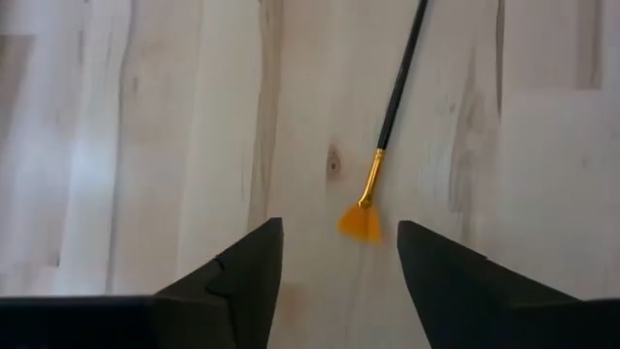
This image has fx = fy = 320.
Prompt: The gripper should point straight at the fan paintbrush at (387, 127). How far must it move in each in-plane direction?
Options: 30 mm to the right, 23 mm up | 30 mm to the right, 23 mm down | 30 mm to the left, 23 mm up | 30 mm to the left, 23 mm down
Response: 30 mm to the right, 23 mm up

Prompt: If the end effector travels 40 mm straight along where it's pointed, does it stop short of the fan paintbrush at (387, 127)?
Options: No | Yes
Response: Yes

